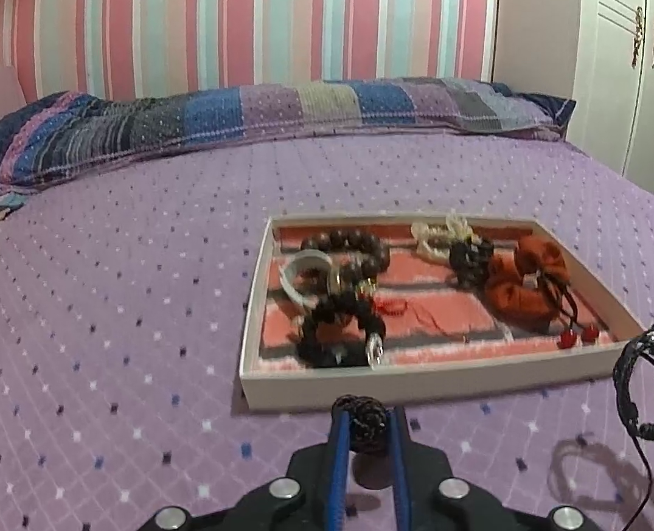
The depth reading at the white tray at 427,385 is 22.4cm.
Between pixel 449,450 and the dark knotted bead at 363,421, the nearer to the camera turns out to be the dark knotted bead at 363,421.
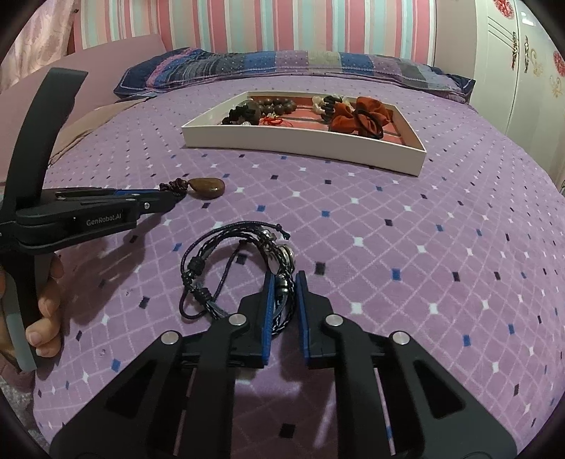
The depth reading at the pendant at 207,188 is 18.8cm.
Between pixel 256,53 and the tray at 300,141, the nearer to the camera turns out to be the tray at 300,141.
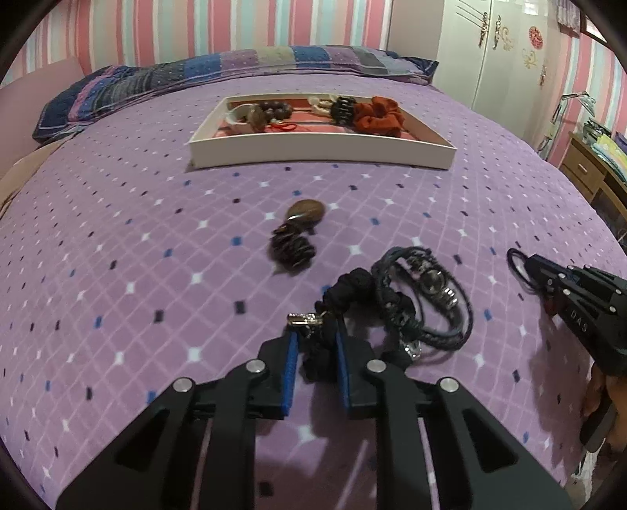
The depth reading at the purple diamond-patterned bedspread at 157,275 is 14.1cm.
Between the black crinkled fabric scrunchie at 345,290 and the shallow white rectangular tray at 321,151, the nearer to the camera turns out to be the black crinkled fabric scrunchie.
